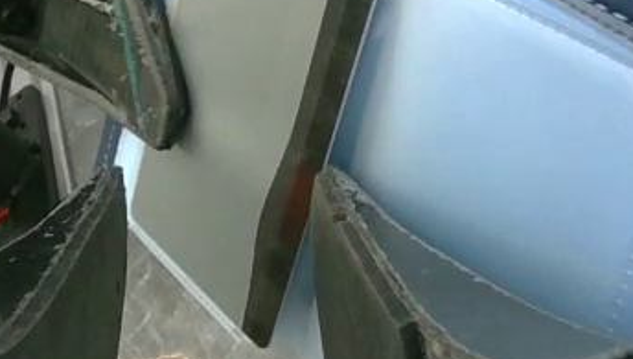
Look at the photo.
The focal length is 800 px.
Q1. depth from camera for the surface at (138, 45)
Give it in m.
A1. 0.174m.

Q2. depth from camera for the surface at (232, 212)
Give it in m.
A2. 0.164m.

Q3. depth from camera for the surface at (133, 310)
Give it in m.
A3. 0.431m.

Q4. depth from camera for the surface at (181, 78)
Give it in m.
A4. 0.173m.

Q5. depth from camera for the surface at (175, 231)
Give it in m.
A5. 0.179m.

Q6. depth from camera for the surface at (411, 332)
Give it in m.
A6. 0.077m.

